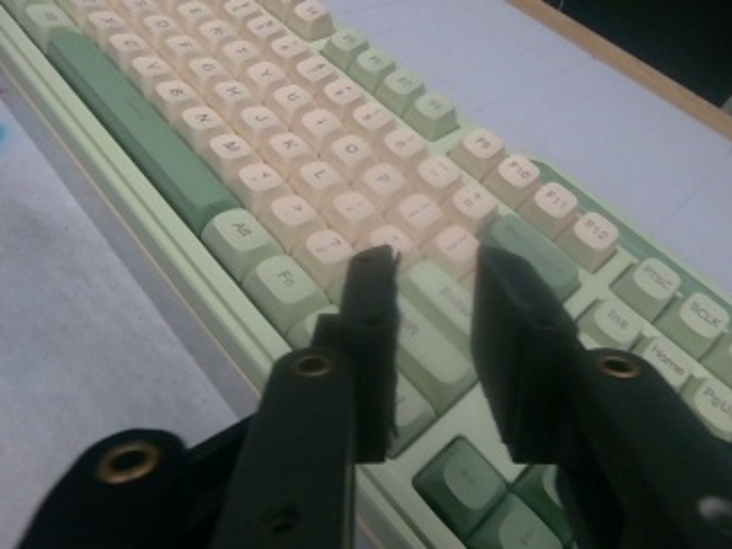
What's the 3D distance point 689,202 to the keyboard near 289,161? roughly 23.1cm
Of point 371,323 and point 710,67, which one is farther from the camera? point 710,67
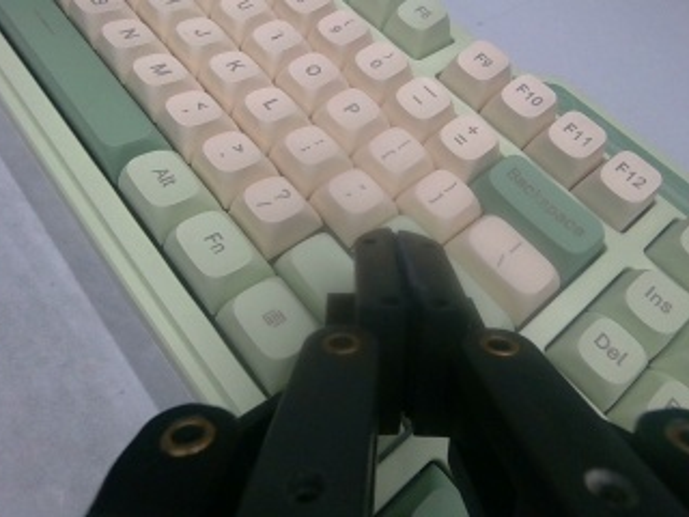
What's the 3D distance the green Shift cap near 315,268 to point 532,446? roughly 6.4cm
